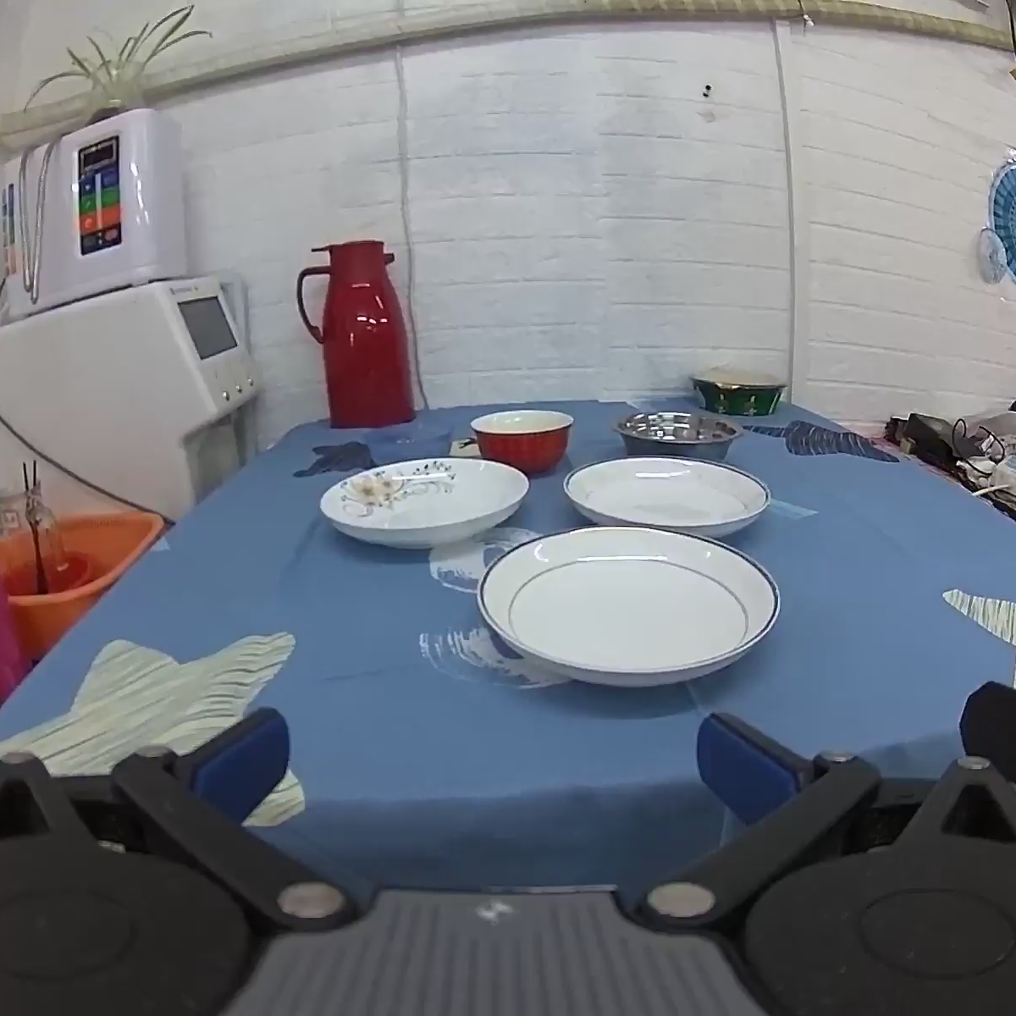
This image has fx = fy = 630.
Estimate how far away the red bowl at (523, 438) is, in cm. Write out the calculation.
Physical size ≈ 9.6 cm
Edge pixels: (476, 443), (568, 443)
Apparent size = 568 - 476 = 92 px
Distance from the camera = focal length * physical size / apparent size = 630 * 9.6 / 92 = 65.7 cm
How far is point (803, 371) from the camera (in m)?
1.062
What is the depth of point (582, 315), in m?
1.019
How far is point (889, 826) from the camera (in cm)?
7.7
